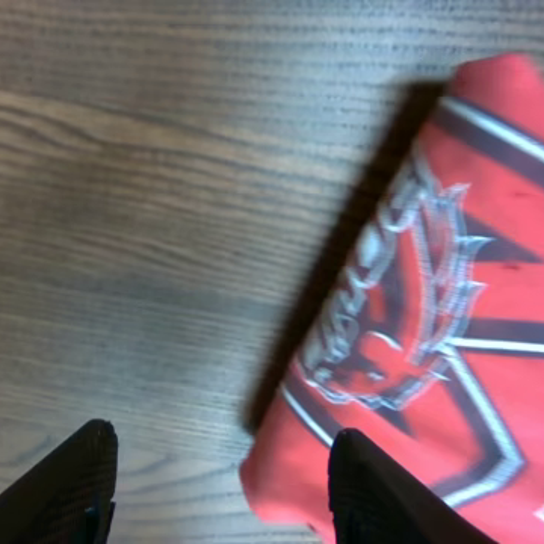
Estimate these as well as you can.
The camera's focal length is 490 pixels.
Where's the red T-shirt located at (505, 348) relative to the claw, left or right? Tell me briefly. From what I can see, right.
how far till the fingertips are even with the red T-shirt
I need it in centimetres. Tell me briefly. About 7.2 centimeters along the axis.
